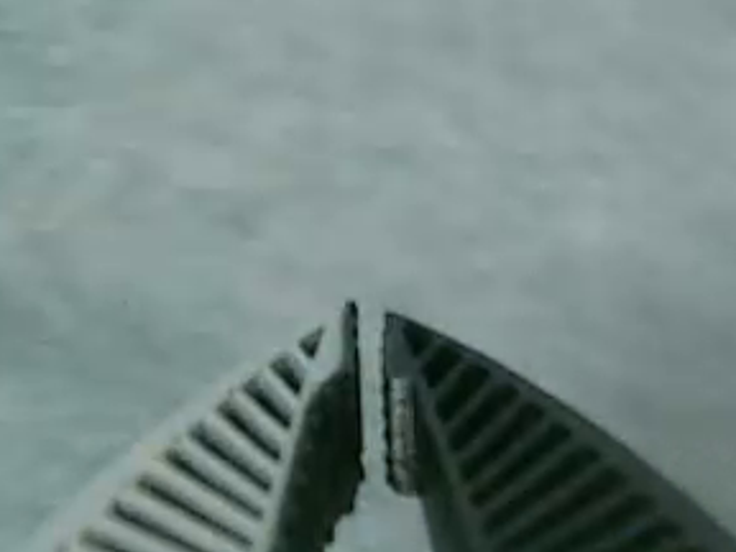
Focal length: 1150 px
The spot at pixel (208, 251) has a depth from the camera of 0.278 meters.
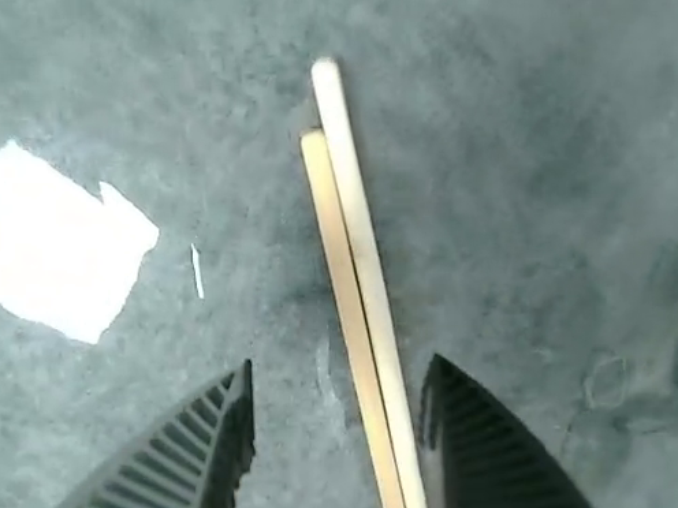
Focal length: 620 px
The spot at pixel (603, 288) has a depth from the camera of 0.153 meters.
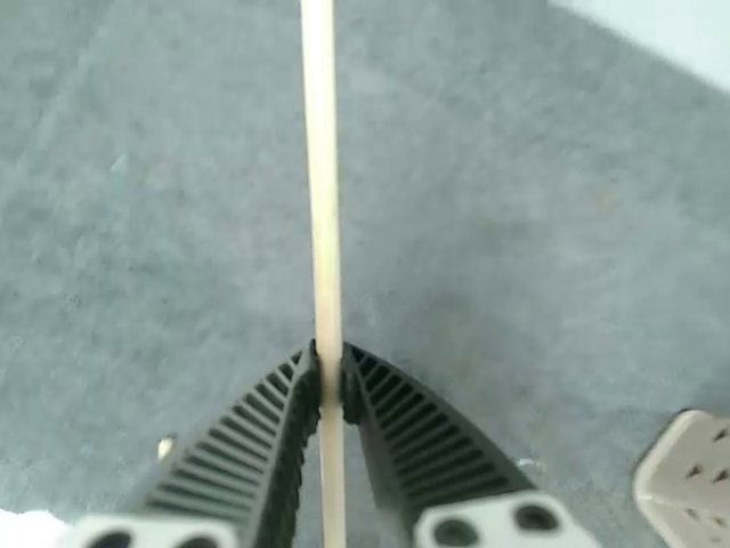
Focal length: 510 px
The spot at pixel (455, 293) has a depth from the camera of 0.284 meters.
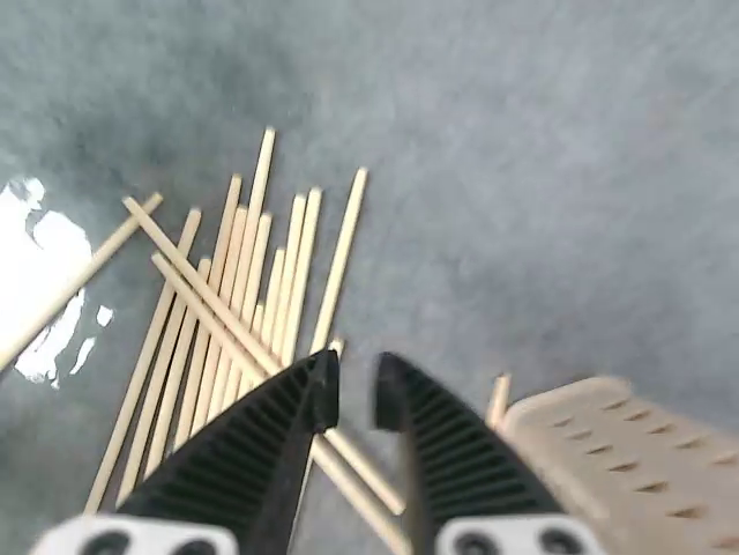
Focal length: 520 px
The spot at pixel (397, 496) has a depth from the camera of 0.261 meters.
